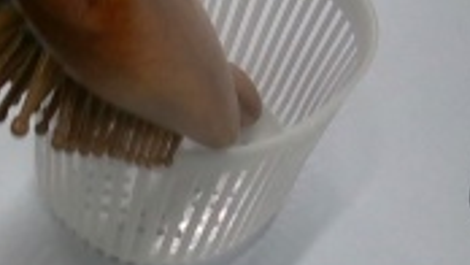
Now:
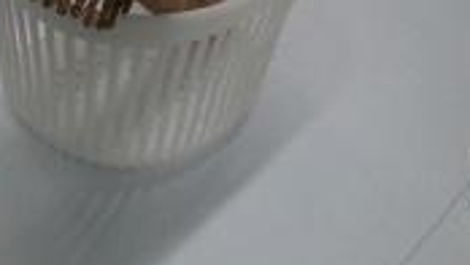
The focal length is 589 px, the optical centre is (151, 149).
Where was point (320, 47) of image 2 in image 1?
[348, 131]
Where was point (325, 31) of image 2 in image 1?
[353, 113]
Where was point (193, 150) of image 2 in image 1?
[228, 248]
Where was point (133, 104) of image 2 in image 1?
[177, 215]
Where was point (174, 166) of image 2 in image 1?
[208, 262]
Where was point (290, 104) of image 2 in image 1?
[321, 193]
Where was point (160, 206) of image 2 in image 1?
out of view
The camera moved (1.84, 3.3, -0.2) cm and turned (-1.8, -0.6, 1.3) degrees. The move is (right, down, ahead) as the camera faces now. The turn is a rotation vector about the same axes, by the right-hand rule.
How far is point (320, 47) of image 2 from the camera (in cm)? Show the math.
In image 1: (348, 131)
Lens distortion: small
Without the rotation = (348, 131) rotated by (1.8, 0.6, -1.3) degrees = (355, 108)
Disparity in y = 108 − 47 = 61 px
Pixels from centre = 108 − 149 = -41 px
Depth = (focal length × move down − pixels from centre × move ahead) ÷ disparity = (589 × 3.3 − (-41) × (-0.2)) ÷ 61 = (1943.7 − 8.2) ÷ 61 = 1935.5 ÷ 61 = 31.7 cm
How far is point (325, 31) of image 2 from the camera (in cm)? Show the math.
In image 1: (353, 113)
Lens distortion: small
Without the rotation = (353, 113) rotated by (1.8, 0.6, -1.3) degrees = (359, 90)
Disparity in y = 90 − 31 = 59 px
Pixels from centre = 90 − 149 = -59 px
Depth = (focal length × move down − pixels from centre × move ahead) ÷ disparity = (589 × 3.3 − (-59) × (-0.2)) ÷ 59 = (1943.7 − 11.8) ÷ 59 = 1931.9 ÷ 59 = 32.7 cm
